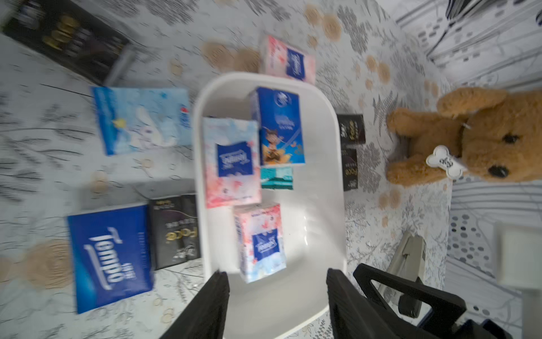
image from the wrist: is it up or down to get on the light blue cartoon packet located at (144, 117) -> up
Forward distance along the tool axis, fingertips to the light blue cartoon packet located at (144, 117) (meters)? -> 0.11 metres
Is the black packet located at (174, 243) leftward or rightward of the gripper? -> left
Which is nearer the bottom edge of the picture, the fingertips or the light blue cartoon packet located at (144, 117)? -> the fingertips
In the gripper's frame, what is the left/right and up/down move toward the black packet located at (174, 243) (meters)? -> left: 0.10 metres and down: 0.05 metres
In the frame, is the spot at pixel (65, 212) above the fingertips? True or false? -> true
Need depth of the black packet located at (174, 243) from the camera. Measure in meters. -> 0.18 metres
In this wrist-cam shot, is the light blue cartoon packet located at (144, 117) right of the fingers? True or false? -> false
